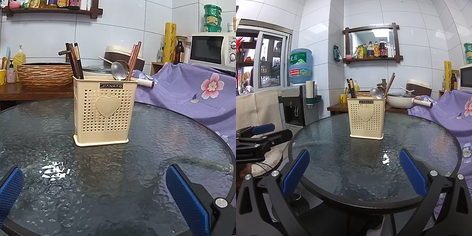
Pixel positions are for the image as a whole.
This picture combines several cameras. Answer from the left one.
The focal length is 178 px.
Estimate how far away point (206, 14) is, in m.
0.957
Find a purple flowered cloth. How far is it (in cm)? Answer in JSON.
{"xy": [225, 105], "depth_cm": 70.7}
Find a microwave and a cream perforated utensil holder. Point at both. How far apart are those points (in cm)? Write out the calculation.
Microwave: pixel (215, 50), depth ≈ 88.6 cm
Cream perforated utensil holder: pixel (103, 112), depth ≈ 40.2 cm
Offset across the image ≈ 85.3 cm
Depth offset = 88.6 − 40.2 = 48.4 cm
Total distance = √(offset across the image² + depth offset²) = √(85.3² + 48.4²) = 98.1 cm
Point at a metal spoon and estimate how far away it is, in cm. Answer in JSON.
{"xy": [119, 70], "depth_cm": 42.3}
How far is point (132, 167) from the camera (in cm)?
35.0
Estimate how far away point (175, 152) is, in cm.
41.1
